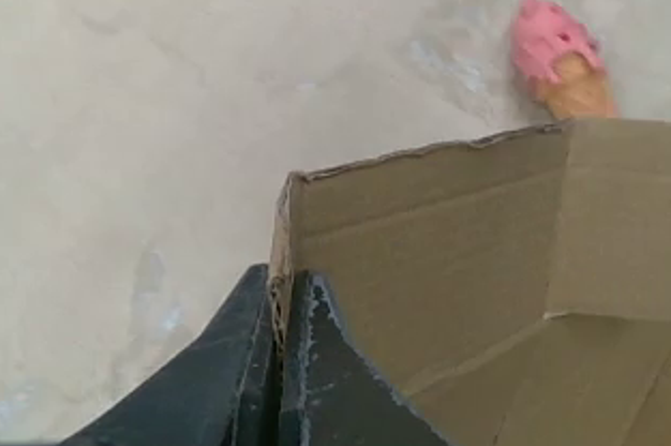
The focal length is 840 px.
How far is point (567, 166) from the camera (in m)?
0.22
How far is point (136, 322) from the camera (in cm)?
36.1
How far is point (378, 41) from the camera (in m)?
0.41
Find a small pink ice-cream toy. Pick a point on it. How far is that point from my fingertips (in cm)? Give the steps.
Where the fingertips would meet: at (289, 288), depth ≈ 14.8 cm
Small pink ice-cream toy: at (558, 58), depth ≈ 36.1 cm
Ahead = object depth − fingertip depth = 36.1 − 14.8 = 21.3 cm
Right of the fingertips ≈ 10.4 cm
Down from the fingertips ≈ -6.4 cm
Straight-line distance = √(ahead² + right² + down²) = √(21.3² + 10.4² + (-6.4)²) = 24.6 cm
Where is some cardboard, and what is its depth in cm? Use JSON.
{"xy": [509, 271], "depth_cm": 20.7}
